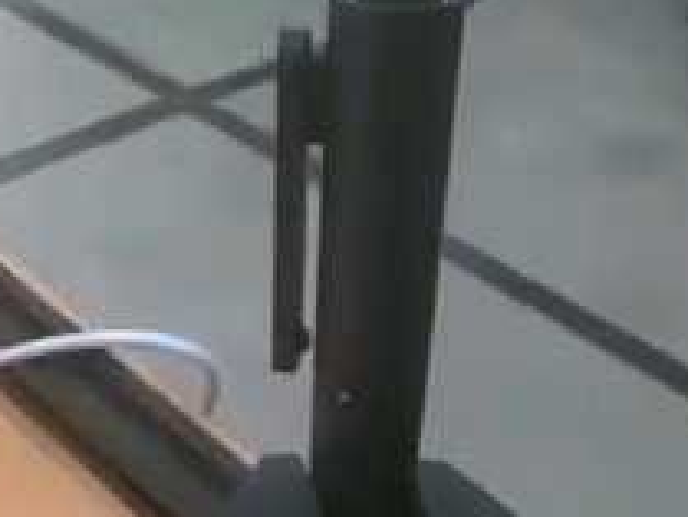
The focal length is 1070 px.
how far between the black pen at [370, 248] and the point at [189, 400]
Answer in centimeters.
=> roughly 20.9cm
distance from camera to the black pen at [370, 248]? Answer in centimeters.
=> 9.0cm or so.
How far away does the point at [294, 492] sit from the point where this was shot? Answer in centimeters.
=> 9.2cm.
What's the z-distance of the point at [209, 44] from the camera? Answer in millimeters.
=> 2335mm.
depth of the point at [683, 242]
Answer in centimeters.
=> Somewhere near 193.3cm.
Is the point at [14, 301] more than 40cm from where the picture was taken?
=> No.
